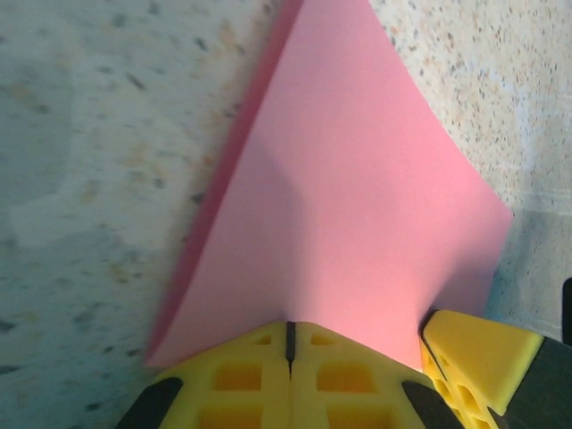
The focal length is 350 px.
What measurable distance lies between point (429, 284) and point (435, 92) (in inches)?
3.09

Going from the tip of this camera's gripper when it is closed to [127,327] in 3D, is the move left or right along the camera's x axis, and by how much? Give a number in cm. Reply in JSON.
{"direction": "left", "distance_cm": 3.2}

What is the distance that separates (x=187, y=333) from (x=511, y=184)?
201 millimetres

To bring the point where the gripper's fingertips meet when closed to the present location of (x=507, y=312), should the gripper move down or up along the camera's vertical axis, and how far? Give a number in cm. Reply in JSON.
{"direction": "down", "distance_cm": 3.5}

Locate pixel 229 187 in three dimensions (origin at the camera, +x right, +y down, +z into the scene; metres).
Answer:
(-0.012, -0.006, 0.075)

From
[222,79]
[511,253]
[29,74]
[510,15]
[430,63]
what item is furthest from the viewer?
[511,253]

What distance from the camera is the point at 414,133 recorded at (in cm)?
12.0

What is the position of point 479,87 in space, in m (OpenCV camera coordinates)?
(0.084, -0.055, 0.149)

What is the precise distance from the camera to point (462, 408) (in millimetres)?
139

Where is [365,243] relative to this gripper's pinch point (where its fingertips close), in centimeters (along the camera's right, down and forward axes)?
(2.5, -2.5, 2.0)

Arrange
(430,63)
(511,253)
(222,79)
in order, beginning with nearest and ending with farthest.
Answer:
(222,79), (430,63), (511,253)

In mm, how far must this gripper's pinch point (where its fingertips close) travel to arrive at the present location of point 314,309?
13

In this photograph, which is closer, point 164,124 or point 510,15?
point 164,124

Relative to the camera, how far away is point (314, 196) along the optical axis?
0.09m

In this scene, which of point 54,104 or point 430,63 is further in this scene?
point 430,63

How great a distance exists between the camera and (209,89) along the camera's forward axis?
0.07 m

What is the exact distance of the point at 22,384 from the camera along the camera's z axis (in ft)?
0.18

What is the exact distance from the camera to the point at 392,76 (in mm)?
107

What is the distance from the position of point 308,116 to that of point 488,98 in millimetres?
115

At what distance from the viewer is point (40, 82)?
0.05 m

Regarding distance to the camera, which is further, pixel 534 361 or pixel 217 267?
pixel 534 361

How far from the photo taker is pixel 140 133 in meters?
0.06

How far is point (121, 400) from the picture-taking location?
68 millimetres

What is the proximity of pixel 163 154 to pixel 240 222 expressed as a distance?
0.076 feet

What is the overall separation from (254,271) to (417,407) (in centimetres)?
4.4

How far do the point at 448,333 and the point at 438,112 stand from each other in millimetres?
89

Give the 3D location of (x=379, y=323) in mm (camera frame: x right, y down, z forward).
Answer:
(34, 40, 127)
